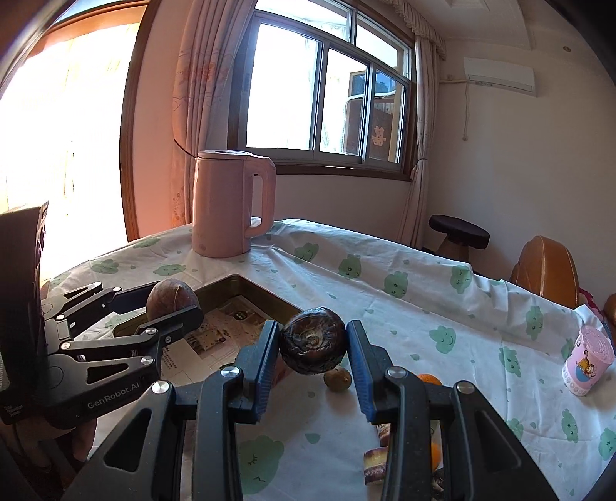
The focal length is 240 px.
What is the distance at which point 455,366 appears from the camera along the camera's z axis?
0.243 meters

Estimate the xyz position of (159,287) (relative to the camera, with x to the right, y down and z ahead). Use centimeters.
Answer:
(-11.6, 1.7, 15.5)

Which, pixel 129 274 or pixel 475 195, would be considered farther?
pixel 475 195

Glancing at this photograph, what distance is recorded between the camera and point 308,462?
14.6cm

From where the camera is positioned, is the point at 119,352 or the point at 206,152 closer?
the point at 119,352

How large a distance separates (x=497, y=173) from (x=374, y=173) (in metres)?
1.296

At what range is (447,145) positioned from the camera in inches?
74.94

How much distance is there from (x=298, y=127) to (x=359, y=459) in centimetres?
156.2

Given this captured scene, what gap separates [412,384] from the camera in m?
0.067

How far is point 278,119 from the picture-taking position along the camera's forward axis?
1.209 meters

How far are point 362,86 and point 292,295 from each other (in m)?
1.895

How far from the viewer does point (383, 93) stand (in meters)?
1.623

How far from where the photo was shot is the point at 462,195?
194.7 centimetres

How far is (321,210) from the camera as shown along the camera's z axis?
1.566 meters

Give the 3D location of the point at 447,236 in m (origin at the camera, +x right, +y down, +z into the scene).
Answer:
(1.194, -0.259, 1.814)

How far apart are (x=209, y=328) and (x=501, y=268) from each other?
2.518 metres

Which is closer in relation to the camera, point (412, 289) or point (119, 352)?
point (119, 352)

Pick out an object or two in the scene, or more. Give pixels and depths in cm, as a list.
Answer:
- dark wrinkly fruit (313, 341): 10.8 cm
